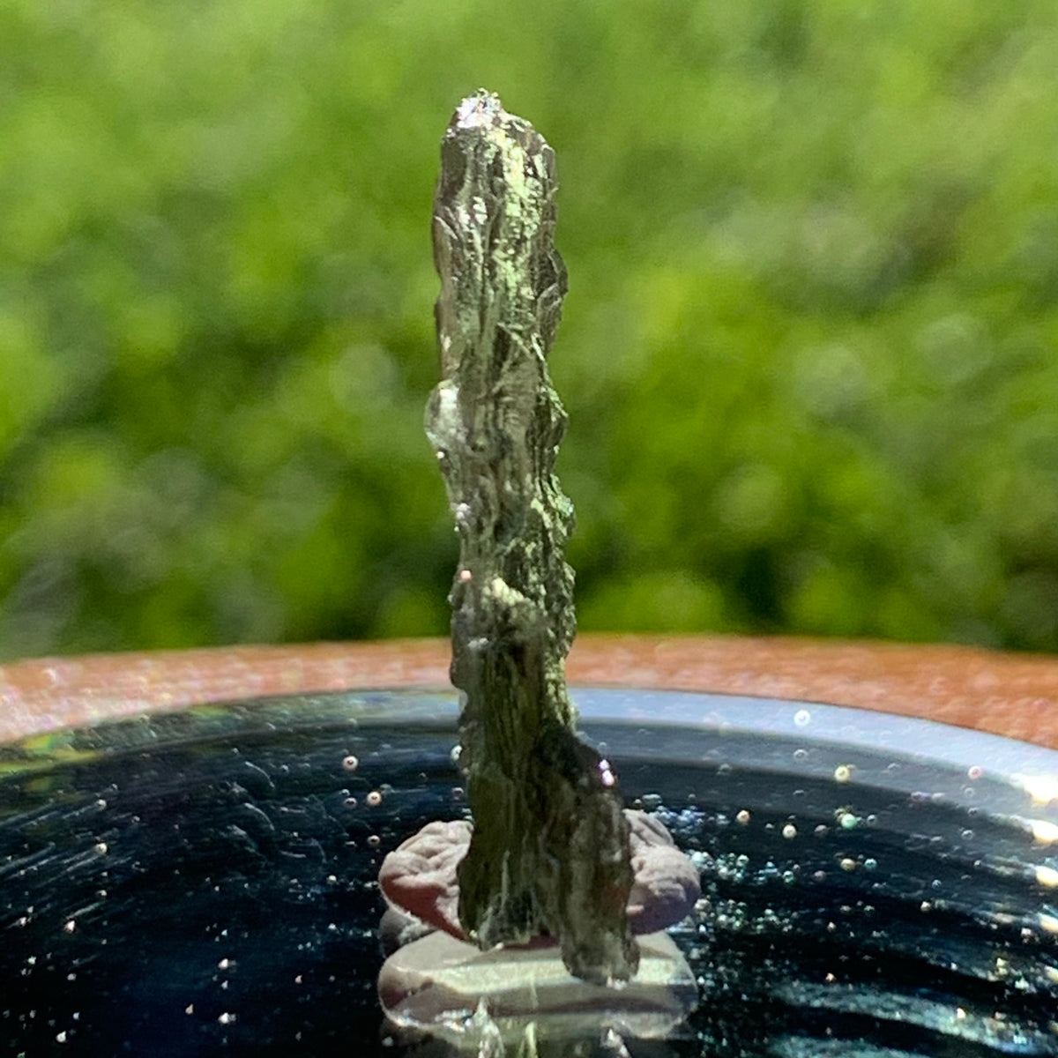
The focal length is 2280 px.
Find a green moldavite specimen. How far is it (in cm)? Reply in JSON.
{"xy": [515, 561], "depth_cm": 7.2}
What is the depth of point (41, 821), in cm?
8.8
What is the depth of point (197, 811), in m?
0.091
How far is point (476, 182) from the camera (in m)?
0.073
